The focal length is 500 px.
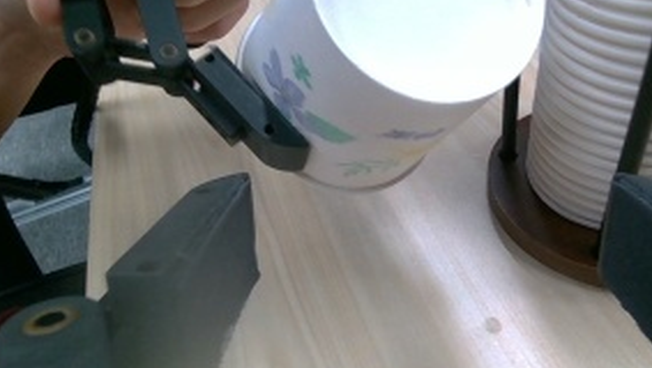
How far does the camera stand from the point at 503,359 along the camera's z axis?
17.2cm

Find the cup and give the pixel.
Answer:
(404, 47)

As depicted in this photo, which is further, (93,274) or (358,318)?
(93,274)

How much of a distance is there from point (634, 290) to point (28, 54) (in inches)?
9.61

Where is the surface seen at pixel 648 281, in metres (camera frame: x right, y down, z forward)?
(0.054, 0.016, 0.078)

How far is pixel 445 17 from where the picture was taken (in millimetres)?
104

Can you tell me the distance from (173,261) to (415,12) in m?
0.069

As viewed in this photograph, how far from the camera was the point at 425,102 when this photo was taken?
100 millimetres

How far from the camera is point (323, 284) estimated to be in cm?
21.1

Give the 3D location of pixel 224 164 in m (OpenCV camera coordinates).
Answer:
(-0.053, -0.011, 0.276)

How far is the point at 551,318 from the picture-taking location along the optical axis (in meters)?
0.178

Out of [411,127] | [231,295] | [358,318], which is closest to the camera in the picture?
[231,295]

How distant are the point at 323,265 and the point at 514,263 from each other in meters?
0.080

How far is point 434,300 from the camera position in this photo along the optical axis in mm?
194

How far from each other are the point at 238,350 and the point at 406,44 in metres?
0.143

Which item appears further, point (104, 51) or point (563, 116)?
point (563, 116)

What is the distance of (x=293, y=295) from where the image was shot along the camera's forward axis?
211 mm

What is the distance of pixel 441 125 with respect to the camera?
0.112 metres
